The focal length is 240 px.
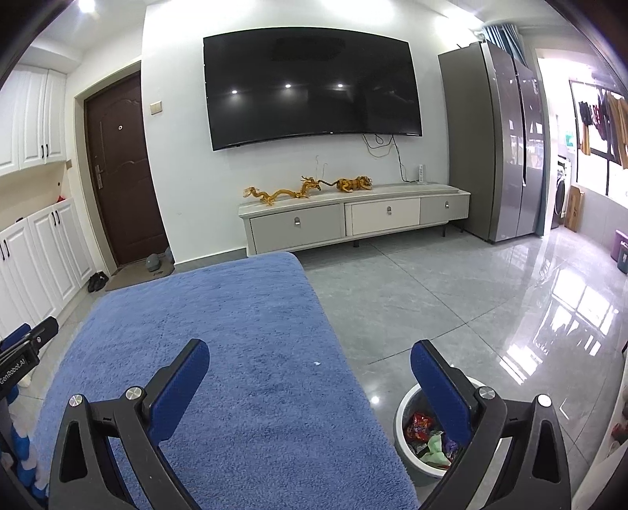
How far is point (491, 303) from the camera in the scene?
98.4cm

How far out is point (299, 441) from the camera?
0.199 meters

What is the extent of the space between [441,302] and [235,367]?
1076 millimetres

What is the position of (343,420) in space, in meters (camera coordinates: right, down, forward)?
(0.035, 0.154, 0.217)

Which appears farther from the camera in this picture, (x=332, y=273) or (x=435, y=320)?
(x=332, y=273)

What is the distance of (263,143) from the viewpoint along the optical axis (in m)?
1.396

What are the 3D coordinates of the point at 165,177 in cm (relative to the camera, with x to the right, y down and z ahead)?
(-96.9, -64.3, 132.4)

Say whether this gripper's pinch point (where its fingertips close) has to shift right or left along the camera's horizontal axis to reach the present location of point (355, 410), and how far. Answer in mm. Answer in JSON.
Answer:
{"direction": "right", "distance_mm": 47}

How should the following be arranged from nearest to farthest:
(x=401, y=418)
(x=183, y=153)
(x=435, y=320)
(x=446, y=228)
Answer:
(x=401, y=418) → (x=435, y=320) → (x=183, y=153) → (x=446, y=228)

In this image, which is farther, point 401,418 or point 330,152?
point 330,152

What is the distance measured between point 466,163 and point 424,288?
4.244 feet

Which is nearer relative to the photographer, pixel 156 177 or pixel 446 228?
pixel 156 177

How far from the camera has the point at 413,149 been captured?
165.7 centimetres

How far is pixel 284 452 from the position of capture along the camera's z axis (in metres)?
0.188

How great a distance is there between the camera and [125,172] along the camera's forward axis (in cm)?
164.2

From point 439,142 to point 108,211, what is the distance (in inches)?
125.84

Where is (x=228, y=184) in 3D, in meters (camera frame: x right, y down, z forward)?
(-0.538, -0.588, 1.460)

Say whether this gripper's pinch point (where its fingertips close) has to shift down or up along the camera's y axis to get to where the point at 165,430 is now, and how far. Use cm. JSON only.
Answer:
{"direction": "down", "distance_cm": 2.0}

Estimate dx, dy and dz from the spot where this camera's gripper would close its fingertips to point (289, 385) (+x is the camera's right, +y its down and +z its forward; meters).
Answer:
(-0.026, 0.098, 0.136)

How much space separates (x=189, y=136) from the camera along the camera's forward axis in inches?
49.01

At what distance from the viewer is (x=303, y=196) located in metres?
1.501

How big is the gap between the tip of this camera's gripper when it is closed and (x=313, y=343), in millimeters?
204

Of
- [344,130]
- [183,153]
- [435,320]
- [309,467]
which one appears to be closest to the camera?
[309,467]

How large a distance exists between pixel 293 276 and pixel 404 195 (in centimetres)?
134.3

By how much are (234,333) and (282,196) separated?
1.323 metres

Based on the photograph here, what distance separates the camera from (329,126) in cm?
138.8

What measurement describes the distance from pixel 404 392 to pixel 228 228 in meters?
1.452
